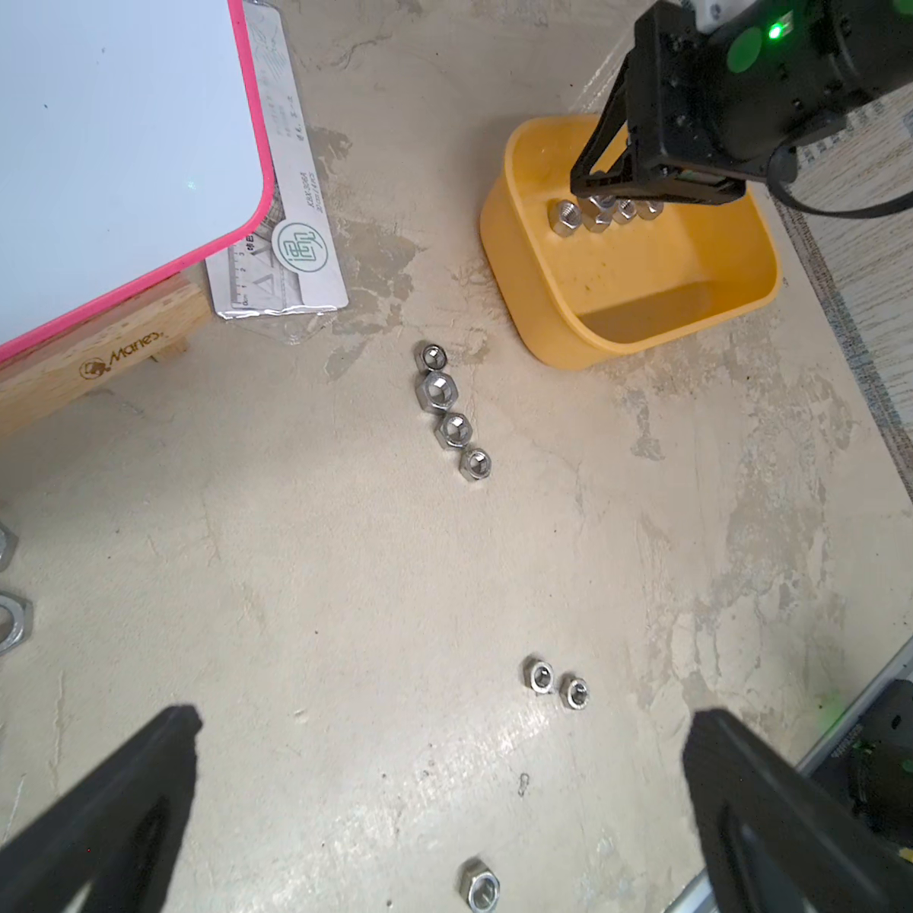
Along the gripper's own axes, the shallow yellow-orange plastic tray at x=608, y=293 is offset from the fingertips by 12.4 cm right, 0.4 cm up and 35.9 cm forward.
